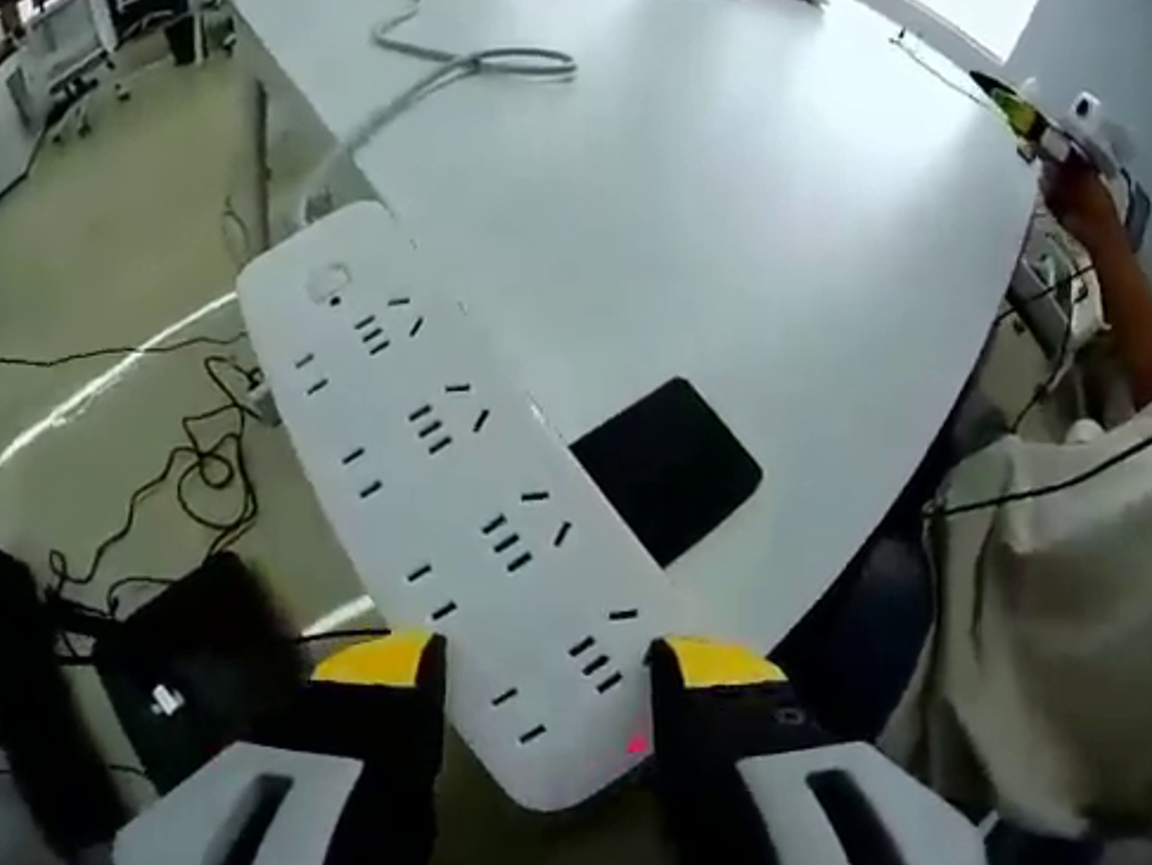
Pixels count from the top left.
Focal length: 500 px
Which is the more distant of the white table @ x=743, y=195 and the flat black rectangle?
white table
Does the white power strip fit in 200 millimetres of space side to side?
Yep
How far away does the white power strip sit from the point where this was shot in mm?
142
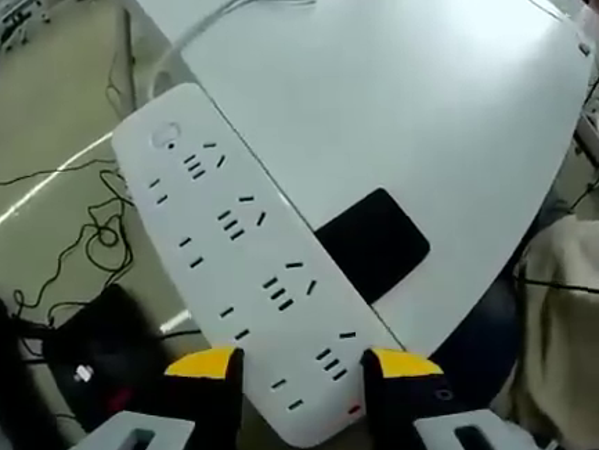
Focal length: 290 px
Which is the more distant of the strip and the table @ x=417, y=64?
table
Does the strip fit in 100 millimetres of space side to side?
Yep
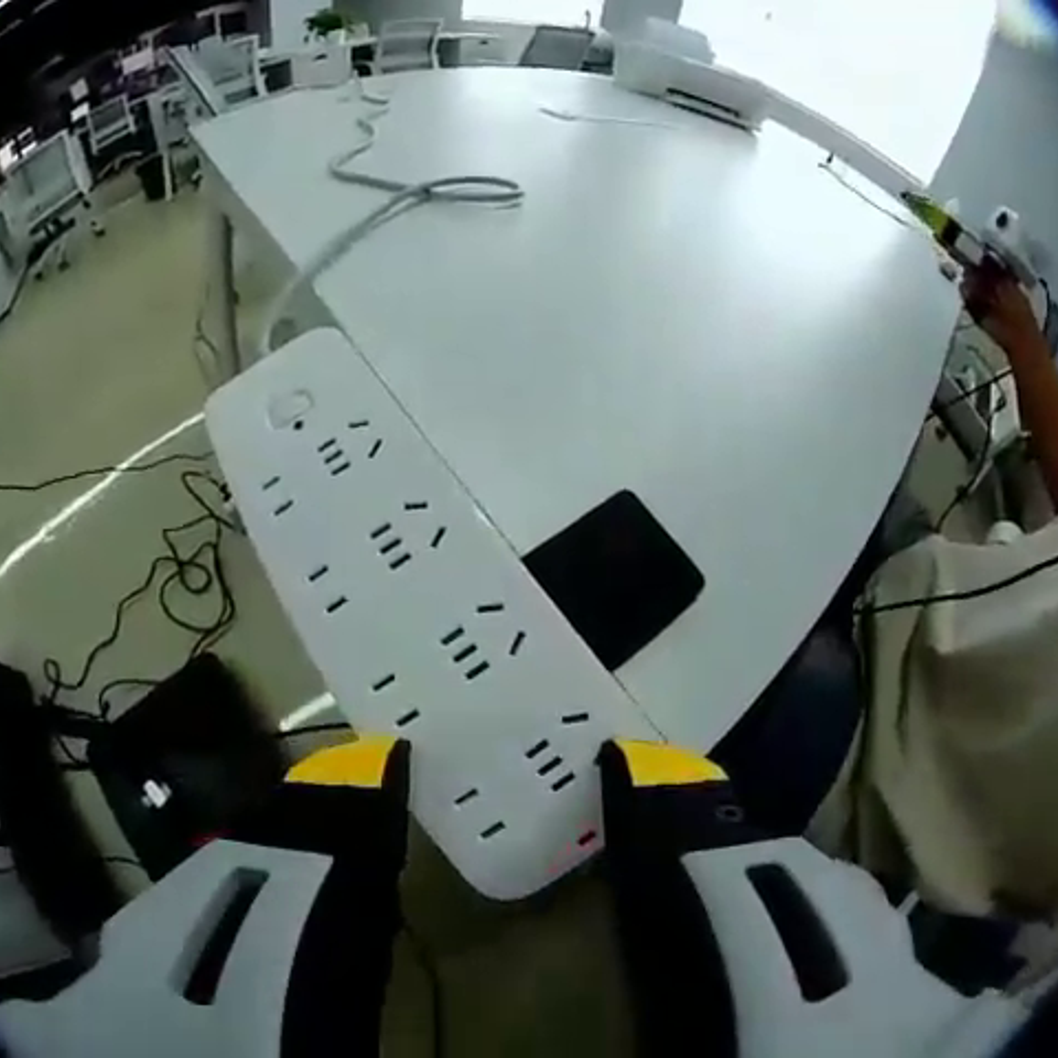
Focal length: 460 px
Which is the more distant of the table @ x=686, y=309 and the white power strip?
table
